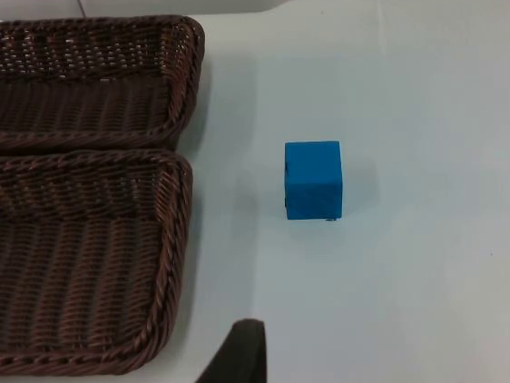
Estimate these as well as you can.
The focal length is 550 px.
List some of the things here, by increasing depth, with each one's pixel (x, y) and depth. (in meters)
- blue cube: [313, 174], 0.456 m
- brown wicker basket: [93, 244], 0.470 m
- brown wicker basket: [66, 84], 0.612 m

